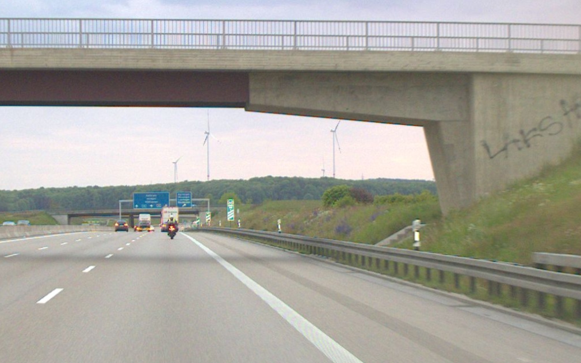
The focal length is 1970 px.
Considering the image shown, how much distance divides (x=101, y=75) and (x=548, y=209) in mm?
22721

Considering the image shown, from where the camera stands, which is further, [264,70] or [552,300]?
[264,70]

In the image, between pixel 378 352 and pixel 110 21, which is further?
pixel 110 21

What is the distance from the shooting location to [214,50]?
66.3m

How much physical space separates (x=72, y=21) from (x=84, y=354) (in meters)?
46.4

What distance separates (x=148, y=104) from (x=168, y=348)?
5005 cm

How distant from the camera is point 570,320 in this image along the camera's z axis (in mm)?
27888

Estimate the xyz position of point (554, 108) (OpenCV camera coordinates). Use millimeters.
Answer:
(8887, -2436, 67234)

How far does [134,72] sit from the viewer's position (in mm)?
67645

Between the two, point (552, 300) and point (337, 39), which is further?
point (337, 39)

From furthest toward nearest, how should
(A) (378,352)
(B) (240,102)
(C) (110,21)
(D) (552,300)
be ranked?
(B) (240,102) > (C) (110,21) > (D) (552,300) > (A) (378,352)

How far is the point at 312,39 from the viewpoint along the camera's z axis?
6670 centimetres

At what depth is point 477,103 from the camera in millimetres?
68201

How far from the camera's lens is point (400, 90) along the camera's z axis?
68067 mm

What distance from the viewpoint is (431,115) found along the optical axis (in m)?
68.1

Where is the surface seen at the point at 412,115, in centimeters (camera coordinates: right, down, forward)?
(421, -224, 6857)

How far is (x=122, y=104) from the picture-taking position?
71.5 meters

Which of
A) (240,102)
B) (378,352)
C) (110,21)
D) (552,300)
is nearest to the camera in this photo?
(378,352)

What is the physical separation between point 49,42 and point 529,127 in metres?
16.4

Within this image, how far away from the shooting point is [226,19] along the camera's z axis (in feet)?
218

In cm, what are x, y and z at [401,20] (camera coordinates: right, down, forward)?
(371, -536, 6682)

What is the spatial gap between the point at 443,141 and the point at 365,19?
720 centimetres

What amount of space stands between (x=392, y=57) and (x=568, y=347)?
44.2 metres
